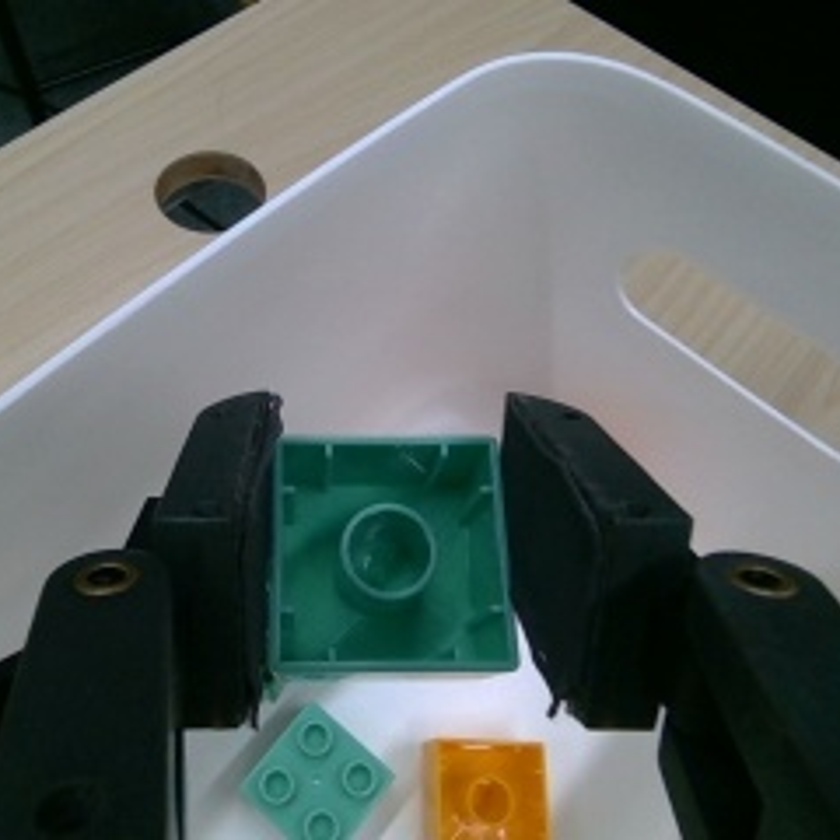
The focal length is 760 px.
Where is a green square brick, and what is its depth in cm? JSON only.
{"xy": [390, 561], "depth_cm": 9.6}
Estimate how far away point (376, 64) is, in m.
0.394
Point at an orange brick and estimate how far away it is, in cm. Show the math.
Location: (484, 789)
Edges: (425, 789), (547, 789)
Size in pixels = 547 − 425 = 122 px
Real size ≈ 3.4 cm
Distance = focal length × real size ÷ size in pixels = 760 × 3.4 ÷ 122 = 21.2 cm
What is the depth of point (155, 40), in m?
1.315
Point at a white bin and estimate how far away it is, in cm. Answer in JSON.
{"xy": [561, 82], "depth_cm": 17.6}
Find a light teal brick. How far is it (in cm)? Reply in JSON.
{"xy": [320, 778], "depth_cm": 21.0}
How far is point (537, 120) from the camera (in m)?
0.185
